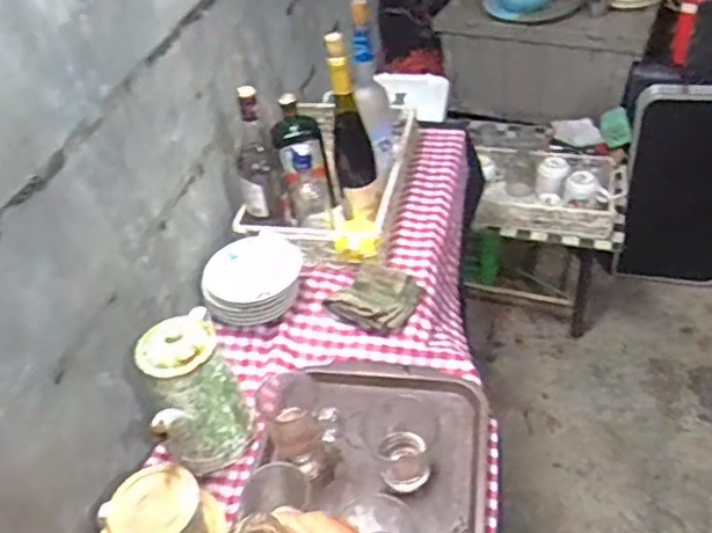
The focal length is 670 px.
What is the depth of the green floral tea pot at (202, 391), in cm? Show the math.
Edge pixels: (157, 323), (224, 468)
True size: about 21.1 cm
Size in pixels = sqrt((224 - 157)^2 + (468 - 323)^2) = 160 px
Distance = focal length * true size / size in pixels = 670 * 21.1 / 160 = 88.4 cm
